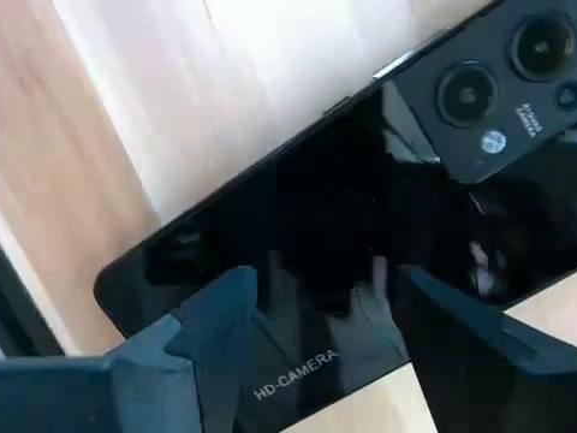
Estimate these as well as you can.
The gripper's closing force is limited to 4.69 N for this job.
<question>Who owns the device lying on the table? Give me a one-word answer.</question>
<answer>Unknown</answer>
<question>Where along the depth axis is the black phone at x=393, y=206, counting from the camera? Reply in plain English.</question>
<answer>It's about 10.5 cm away.</answer>
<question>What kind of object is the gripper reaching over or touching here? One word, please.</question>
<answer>Phone</answer>
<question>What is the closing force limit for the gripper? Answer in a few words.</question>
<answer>4.69 N</answer>
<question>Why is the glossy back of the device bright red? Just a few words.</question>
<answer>It's black, not red.</answer>
